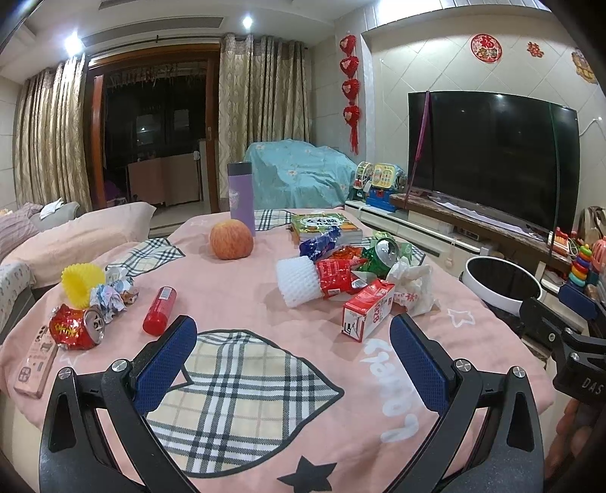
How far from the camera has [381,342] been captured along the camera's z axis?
0.260 m

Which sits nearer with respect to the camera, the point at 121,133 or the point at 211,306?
the point at 211,306

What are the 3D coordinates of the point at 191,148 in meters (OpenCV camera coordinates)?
(-1.603, -1.624, 3.275)

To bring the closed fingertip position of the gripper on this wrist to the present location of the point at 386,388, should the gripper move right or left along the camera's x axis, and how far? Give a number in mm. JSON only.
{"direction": "right", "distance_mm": 98}

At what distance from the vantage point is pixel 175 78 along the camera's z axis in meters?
2.505

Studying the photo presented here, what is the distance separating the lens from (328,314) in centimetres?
31.9

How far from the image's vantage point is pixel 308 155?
204.0 centimetres

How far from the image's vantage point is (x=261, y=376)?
221 millimetres

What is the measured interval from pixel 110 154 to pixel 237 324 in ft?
12.929

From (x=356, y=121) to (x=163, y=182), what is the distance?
9.959 ft

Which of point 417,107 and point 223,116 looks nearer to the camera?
point 417,107

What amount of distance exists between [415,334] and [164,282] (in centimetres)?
42.2

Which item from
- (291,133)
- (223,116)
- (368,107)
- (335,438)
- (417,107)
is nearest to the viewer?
(335,438)

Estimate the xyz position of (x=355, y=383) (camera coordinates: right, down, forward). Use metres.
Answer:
(0.066, 0.138, 0.205)

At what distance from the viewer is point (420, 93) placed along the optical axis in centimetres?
114.1

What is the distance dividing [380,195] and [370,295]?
5.065 ft

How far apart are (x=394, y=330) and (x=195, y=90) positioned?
156.19 inches

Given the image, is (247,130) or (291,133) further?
(291,133)

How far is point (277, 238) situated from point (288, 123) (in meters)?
2.390

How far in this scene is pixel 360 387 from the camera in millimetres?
201

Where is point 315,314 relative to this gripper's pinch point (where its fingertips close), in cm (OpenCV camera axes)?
(3.4, 5.7, 18.6)

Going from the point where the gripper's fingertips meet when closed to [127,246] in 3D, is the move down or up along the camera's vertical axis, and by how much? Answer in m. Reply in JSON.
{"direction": "up", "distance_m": 0.041}

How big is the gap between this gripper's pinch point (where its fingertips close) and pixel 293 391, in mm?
129

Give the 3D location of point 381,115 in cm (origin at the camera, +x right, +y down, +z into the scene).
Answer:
(80.1, -118.4, 172.1)

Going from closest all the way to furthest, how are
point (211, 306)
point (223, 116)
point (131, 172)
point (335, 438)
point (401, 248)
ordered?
point (335, 438) < point (211, 306) < point (401, 248) < point (223, 116) < point (131, 172)

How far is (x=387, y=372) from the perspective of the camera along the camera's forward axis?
8.43 inches

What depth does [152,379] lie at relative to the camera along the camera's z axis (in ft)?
0.207
